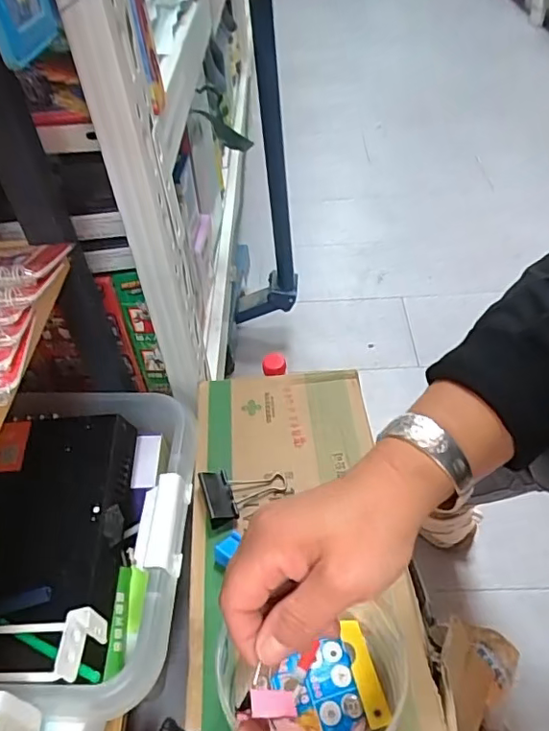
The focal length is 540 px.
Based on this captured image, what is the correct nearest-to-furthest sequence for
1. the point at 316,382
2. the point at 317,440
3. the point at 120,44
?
1. the point at 120,44
2. the point at 317,440
3. the point at 316,382

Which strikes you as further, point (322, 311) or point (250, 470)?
point (322, 311)

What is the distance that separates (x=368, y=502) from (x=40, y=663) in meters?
0.321

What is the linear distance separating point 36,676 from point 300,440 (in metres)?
0.303

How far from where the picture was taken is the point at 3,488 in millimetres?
509

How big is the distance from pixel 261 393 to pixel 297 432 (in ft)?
0.224

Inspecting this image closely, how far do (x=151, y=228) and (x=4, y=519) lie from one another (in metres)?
0.296

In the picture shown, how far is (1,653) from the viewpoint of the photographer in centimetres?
42.7

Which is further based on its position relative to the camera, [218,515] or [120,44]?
[218,515]

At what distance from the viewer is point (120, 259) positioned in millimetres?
590

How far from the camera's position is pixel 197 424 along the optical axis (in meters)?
0.588

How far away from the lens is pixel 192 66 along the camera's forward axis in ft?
3.219

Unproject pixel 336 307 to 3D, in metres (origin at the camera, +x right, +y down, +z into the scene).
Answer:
(0.133, -0.125, 1.156)

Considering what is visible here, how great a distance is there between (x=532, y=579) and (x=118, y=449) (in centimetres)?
58.2

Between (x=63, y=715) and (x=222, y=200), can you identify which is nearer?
(x=63, y=715)

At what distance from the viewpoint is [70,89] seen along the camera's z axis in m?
0.460

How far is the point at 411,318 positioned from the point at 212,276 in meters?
0.427

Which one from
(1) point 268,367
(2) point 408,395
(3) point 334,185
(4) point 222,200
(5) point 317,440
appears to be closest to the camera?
(5) point 317,440

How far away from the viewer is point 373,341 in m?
1.074

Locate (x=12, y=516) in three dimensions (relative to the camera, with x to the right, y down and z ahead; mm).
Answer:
(-237, 137, 486)

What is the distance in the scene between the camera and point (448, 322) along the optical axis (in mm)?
1100

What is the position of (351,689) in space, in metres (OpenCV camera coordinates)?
(0.056, 0.235, 0.391)

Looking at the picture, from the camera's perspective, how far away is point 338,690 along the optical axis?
1.282 feet
